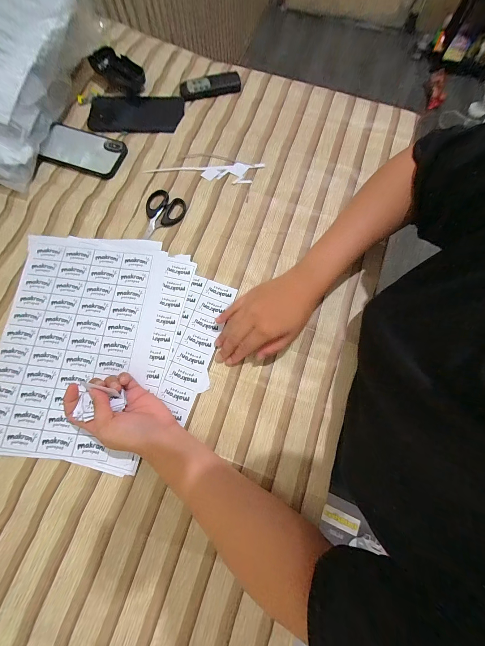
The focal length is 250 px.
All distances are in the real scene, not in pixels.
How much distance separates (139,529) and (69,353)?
0.240m

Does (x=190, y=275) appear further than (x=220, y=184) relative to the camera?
No

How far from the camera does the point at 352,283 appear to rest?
0.378 m

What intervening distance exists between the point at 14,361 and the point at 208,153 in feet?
1.439

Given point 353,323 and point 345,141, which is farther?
point 345,141

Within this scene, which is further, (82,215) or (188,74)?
(188,74)

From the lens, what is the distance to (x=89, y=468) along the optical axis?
31.5cm

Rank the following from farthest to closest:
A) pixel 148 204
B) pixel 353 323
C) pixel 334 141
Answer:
1. pixel 334 141
2. pixel 148 204
3. pixel 353 323

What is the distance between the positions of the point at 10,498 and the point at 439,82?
8.219ft

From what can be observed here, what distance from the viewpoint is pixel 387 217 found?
0.301 m

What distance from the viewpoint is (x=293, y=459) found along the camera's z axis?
31.6cm

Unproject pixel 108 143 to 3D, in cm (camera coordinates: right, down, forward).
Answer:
(-22.8, -30.8, 42.6)

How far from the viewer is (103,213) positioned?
1.307 feet

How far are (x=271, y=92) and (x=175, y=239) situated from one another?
354 millimetres

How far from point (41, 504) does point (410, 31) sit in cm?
262.1

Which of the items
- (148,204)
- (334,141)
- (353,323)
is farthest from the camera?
(334,141)

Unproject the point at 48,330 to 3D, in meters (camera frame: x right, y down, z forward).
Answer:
(-0.277, 0.010, 0.356)

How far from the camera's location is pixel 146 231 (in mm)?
393

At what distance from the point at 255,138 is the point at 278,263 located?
0.246 m

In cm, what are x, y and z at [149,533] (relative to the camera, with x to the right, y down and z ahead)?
(-11.0, 24.9, 29.6)

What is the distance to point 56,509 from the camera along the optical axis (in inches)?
11.88

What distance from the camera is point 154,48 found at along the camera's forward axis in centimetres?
51.4

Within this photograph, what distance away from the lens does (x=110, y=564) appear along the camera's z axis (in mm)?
290
